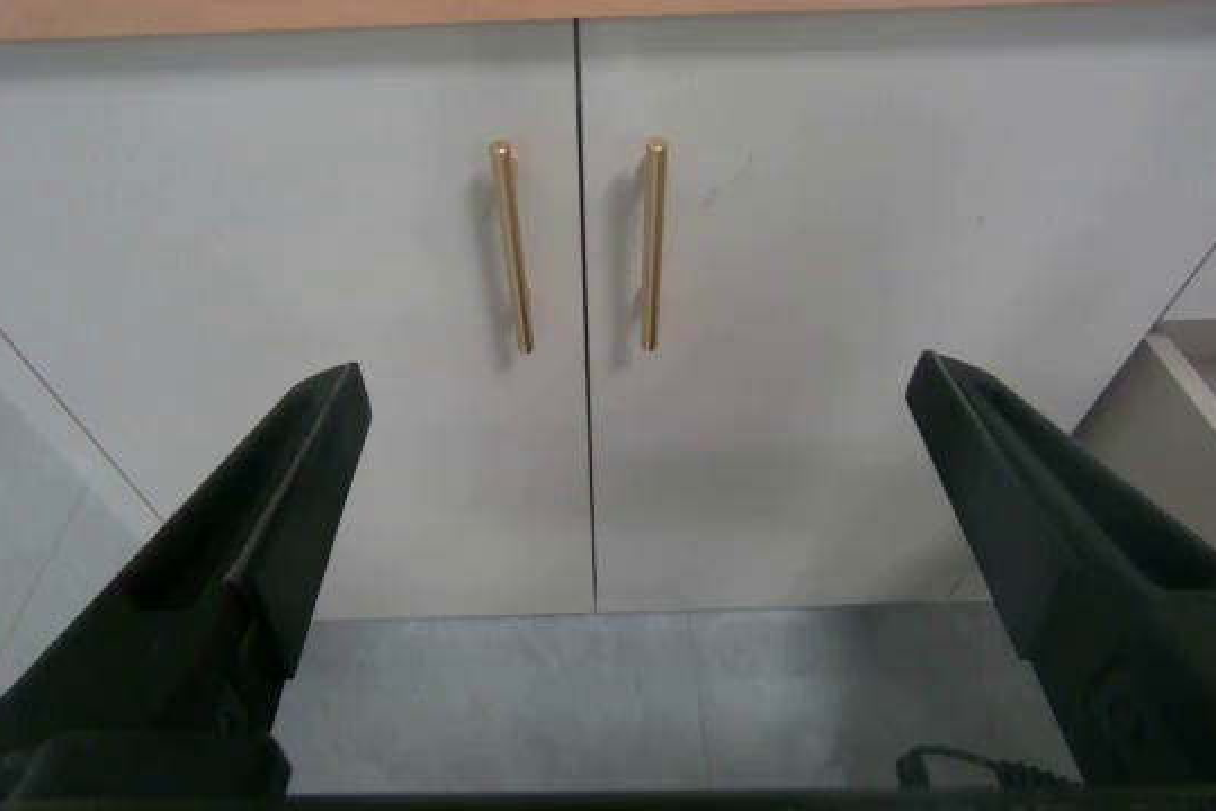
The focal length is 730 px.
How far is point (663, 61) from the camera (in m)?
0.349
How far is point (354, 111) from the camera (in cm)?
36.2
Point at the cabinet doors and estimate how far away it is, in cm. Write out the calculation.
Position in the image: (320, 271)
Endpoints: (9, 339), (576, 316)
Size in pixels = sqrt((576 - 9)^2 + (339 - 316)^2) = 567 px
True size ≈ 36.9 cm
Distance = focal length * true size / size in pixels = 730 * 36.9 / 567 = 47.5 cm
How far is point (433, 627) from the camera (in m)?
0.888
